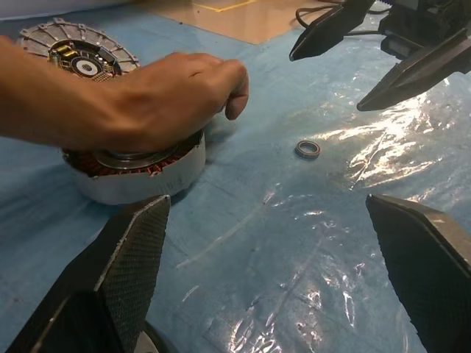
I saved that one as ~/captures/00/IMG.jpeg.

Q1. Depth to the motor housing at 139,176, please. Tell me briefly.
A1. Somewhere near 16.9 cm.

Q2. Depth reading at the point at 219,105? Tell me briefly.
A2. Its depth is about 18.7 cm.

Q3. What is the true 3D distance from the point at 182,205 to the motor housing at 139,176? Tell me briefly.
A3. Just about 3.7 cm.

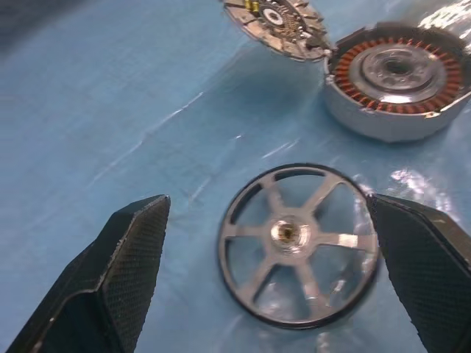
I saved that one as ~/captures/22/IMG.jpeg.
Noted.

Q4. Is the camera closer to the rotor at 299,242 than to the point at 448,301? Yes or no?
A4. No

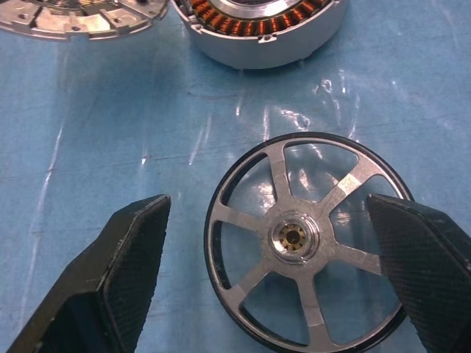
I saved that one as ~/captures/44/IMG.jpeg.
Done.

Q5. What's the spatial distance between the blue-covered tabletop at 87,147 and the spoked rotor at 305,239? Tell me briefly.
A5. Roughly 13.6 cm in a straight line.

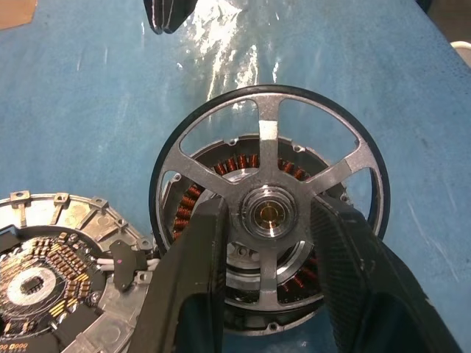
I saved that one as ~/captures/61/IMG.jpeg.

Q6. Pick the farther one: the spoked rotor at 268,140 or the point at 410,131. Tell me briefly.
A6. the point at 410,131

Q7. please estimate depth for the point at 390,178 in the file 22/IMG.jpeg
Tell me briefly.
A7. Around 18.0 cm.

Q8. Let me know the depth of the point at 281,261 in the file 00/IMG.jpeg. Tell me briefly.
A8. Estimated at 16.6 cm.

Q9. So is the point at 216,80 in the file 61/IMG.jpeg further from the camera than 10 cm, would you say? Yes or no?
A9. Yes

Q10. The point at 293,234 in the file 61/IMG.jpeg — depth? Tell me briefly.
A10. Roughly 10.2 cm from the viewpoint.

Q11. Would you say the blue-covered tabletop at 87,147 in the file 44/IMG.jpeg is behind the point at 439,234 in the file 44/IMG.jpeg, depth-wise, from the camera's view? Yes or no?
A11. Yes

